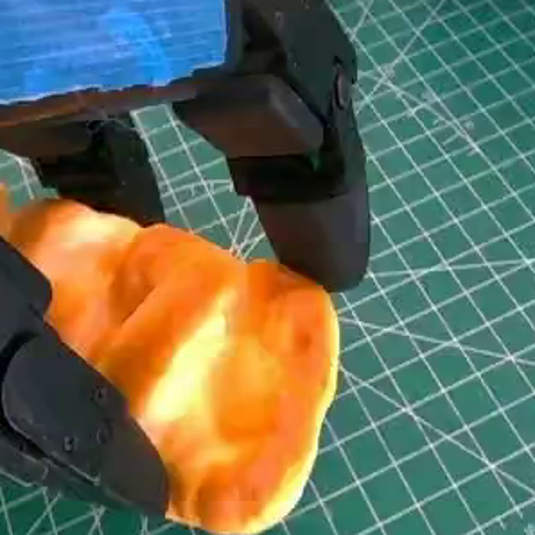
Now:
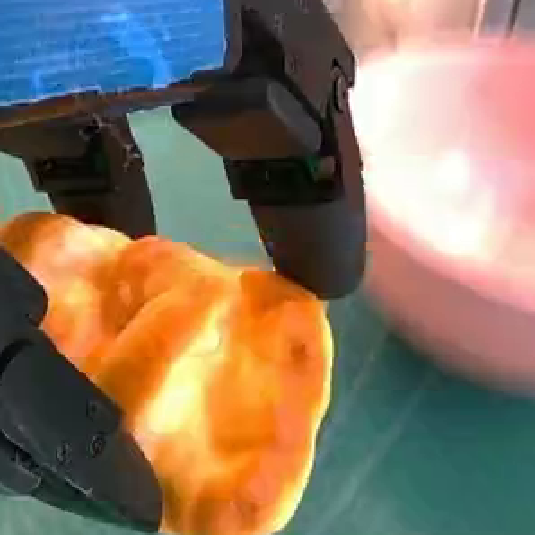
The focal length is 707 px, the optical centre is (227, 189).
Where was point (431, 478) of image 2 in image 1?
[489, 47]
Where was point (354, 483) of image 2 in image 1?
[395, 62]
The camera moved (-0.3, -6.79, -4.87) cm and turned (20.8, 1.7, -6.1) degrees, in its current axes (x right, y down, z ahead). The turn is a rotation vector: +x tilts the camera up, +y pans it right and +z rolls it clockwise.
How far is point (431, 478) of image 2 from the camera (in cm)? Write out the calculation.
In image 1: (489, 47)
Lens distortion: small
Without the rotation = (489, 47) rotated by (-20.8, -1.7, 6.1) degrees = (465, 334)
Parallax in y = 334 - 478 = -144 px
Pixels from centre = 334 - 189 = 145 px
Depth = (focal length * move down - pixels from centre * move ahead) / parallax = (707 * (-6.79) - 145 * (-4.87)) / (-144) = (-4800.53 - (-706.15)) / (-144) = -4094.38 / (-144) = 28.4 cm
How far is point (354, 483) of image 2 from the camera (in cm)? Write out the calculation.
In image 1: (395, 62)
Lens distortion: small
Without the rotation = (395, 62) rotated by (-20.8, -1.7, 6.1) degrees = (372, 339)
Parallax in y = 339 - 483 = -144 px
Pixels from centre = 339 - 189 = 150 px
Depth = (focal length * move down - pixels from centre * move ahead) / parallax = (707 * (-6.79) - 150 * (-4.87)) / (-144) = (-4800.53 - (-730.5)) / (-144) = -4070.03 / (-144) = 28.3 cm
